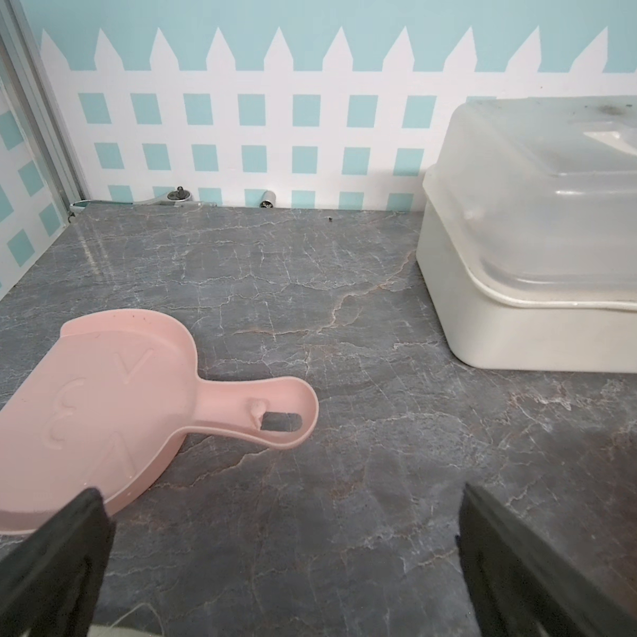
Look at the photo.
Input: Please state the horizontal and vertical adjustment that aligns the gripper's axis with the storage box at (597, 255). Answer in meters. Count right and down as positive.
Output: (0.168, -0.028)
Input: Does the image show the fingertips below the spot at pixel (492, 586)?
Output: no
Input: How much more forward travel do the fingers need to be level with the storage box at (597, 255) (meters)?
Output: 0.115
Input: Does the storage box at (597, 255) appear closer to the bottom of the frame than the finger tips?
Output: no
